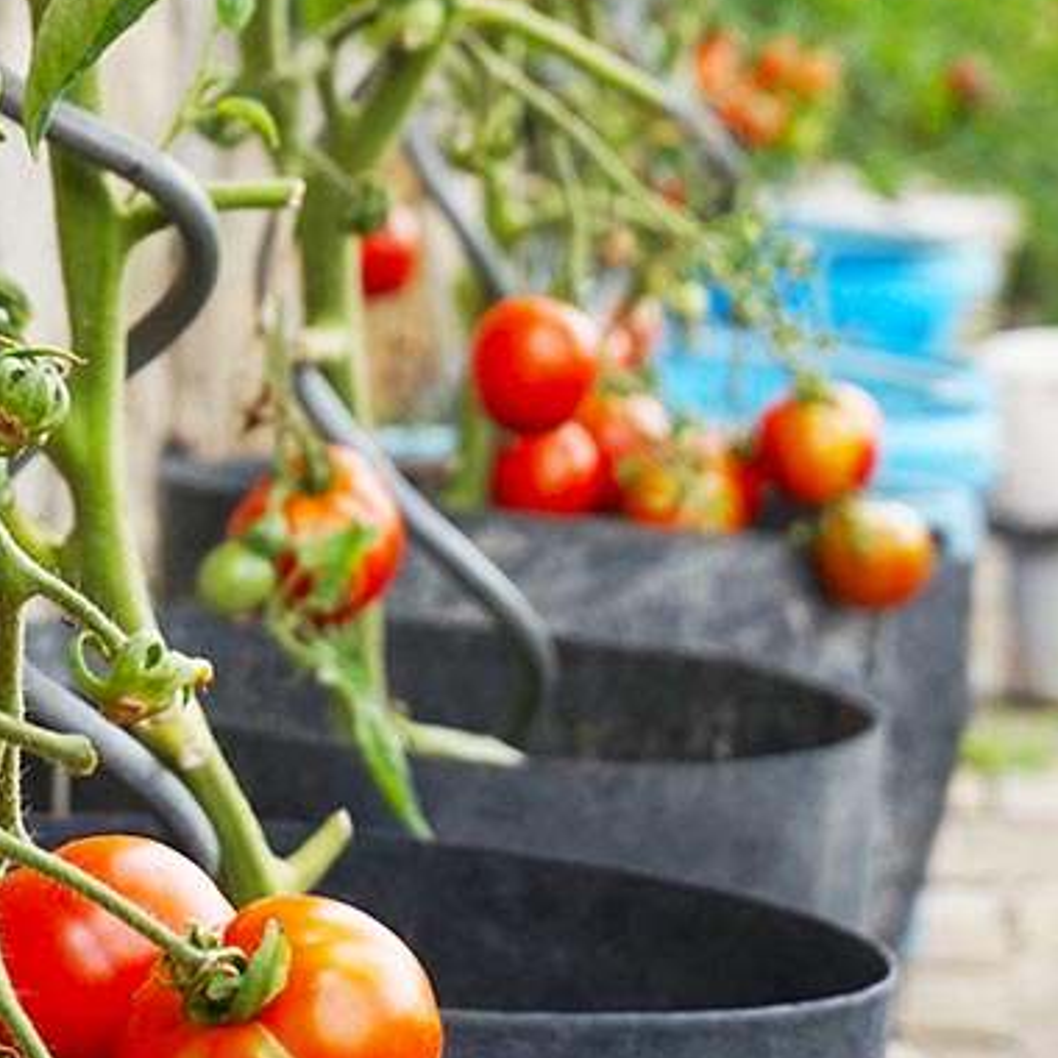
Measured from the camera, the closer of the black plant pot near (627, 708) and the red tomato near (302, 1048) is the red tomato.
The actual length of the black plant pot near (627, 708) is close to 0.27 m.
